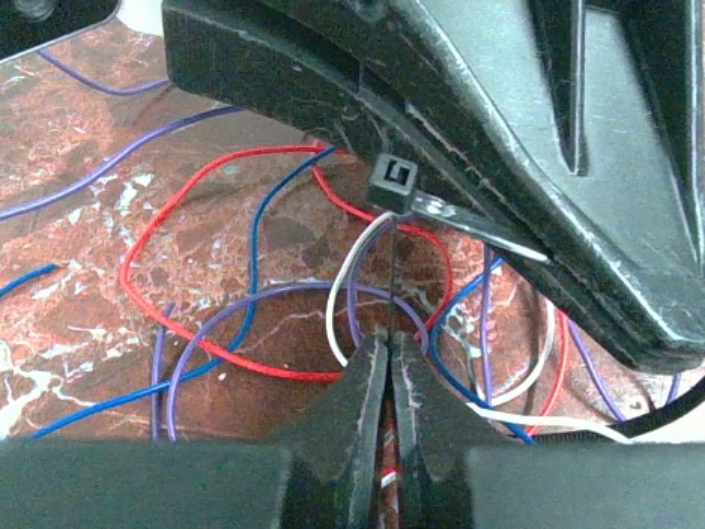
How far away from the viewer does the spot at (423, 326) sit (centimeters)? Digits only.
17
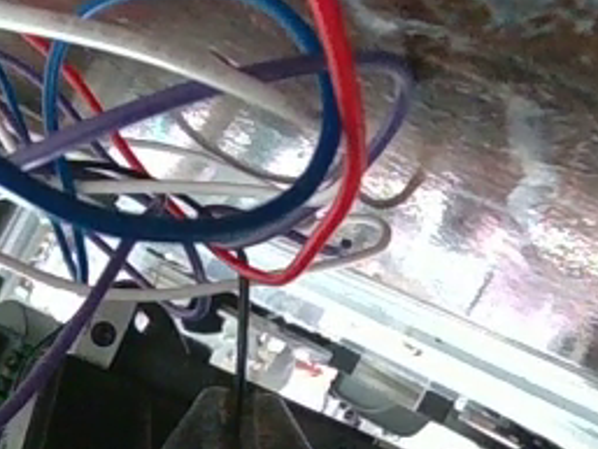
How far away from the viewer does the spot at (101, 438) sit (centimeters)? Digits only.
20
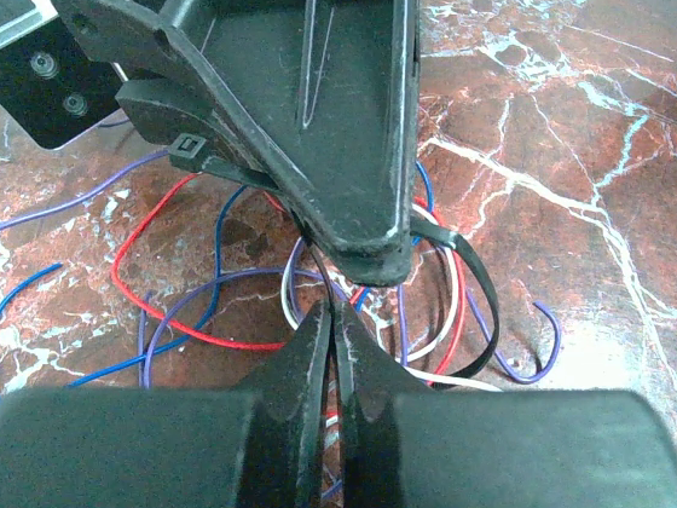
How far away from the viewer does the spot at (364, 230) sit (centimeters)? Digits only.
10
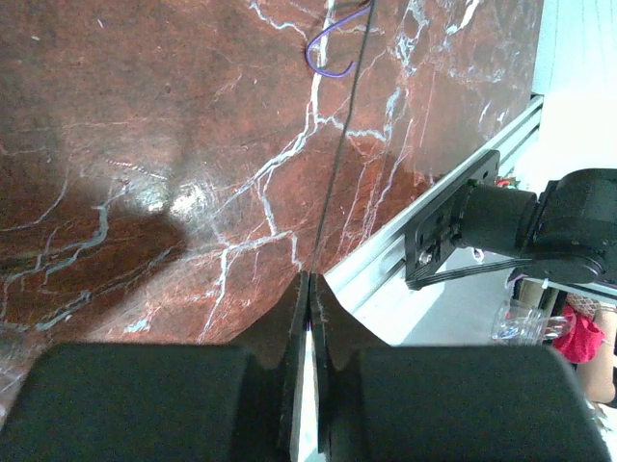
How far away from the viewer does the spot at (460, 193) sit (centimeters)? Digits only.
35
